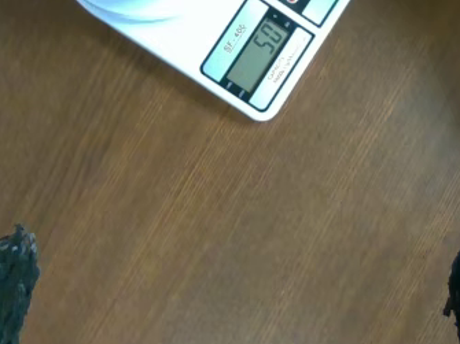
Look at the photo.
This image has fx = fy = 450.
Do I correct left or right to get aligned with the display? right
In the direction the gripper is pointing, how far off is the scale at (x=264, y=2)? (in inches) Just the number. 9.7
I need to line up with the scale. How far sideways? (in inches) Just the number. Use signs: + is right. 0.4
